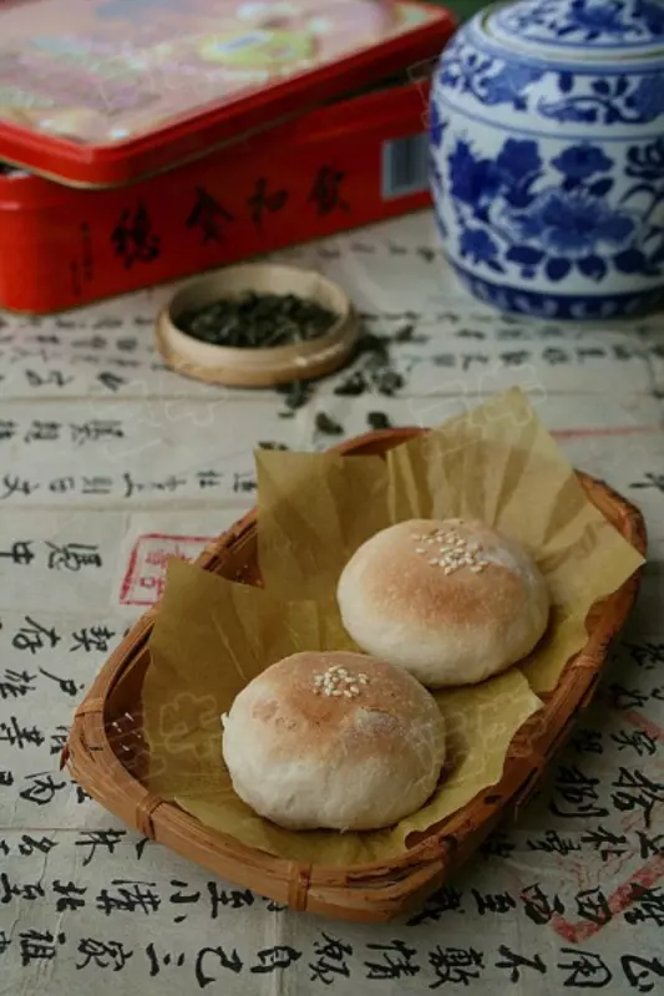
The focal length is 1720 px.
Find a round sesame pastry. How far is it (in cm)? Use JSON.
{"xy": [334, 743], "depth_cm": 53.1}
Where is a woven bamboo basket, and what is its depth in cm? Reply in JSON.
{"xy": [297, 882], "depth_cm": 49.8}
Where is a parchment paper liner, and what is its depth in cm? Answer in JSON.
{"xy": [312, 565], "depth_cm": 63.0}
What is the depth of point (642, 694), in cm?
59.8
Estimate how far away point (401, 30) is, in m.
0.88
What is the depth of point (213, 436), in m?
0.74
